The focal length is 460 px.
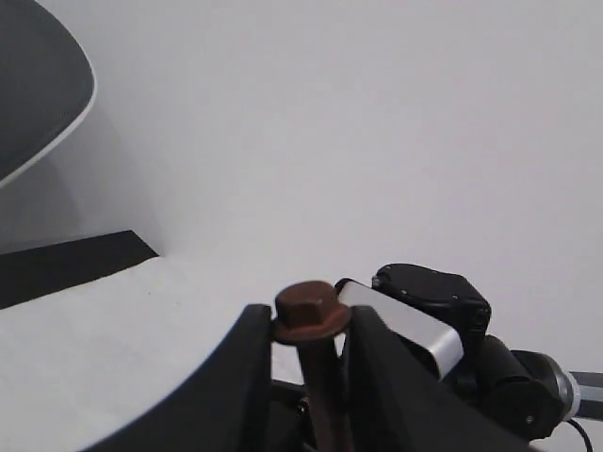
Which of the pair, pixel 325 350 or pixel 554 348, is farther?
pixel 554 348

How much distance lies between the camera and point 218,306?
2.547 ft

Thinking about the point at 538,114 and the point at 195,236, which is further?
the point at 195,236

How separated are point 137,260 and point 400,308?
59.4cm

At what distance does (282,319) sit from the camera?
0.108 m

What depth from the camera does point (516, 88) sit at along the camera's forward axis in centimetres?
58.7

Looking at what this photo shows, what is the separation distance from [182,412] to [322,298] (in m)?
0.045

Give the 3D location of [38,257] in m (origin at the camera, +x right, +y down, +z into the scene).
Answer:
(-0.340, 0.067, 0.606)

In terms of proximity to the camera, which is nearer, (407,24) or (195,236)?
(407,24)

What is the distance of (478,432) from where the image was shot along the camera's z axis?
2.61 inches

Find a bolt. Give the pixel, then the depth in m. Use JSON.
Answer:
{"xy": [312, 304], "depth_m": 0.106}

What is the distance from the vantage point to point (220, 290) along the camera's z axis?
76.8cm

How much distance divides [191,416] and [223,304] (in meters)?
0.722

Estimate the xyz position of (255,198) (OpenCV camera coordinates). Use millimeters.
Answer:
(-72, -12, 722)

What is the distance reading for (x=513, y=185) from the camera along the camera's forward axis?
606mm

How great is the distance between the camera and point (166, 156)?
757mm

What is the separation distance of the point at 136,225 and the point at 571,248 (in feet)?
2.152

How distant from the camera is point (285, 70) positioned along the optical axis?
2.214 feet
